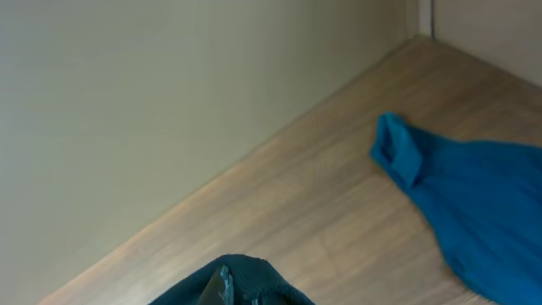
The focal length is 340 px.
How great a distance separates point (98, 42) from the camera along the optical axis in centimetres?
53.2

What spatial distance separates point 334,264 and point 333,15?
0.491 m

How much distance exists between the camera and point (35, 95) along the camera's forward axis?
53.7 cm

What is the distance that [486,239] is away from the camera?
52.5 cm

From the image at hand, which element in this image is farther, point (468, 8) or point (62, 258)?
point (62, 258)

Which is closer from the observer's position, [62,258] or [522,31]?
[522,31]

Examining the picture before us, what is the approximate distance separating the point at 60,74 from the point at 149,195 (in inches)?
13.49

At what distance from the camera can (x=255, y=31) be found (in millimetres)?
649

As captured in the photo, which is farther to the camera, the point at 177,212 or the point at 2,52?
the point at 177,212

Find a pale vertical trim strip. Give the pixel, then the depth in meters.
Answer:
[421,0], 0.777 meters

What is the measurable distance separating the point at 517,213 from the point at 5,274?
40.56 inches

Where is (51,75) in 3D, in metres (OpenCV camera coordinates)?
(-0.361, -0.127, 0.529)

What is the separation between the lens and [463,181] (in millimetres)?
592

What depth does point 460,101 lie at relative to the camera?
69.3cm

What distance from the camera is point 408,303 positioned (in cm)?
52.5

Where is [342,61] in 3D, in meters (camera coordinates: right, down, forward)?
(0.164, -0.209, 0.794)

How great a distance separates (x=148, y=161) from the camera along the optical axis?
0.721 metres

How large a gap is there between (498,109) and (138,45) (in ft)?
2.171
